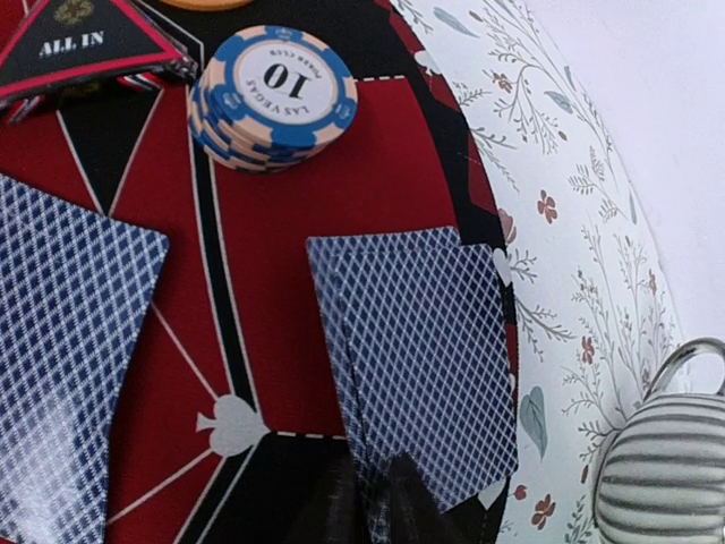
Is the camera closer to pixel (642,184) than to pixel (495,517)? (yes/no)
no
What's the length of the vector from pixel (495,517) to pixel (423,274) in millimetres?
about 94 mm
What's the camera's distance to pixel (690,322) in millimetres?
about 250 mm
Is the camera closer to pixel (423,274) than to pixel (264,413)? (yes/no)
no
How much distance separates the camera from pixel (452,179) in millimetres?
about 137 mm
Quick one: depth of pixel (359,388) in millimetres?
about 96 mm
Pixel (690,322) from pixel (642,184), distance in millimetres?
about 131 mm
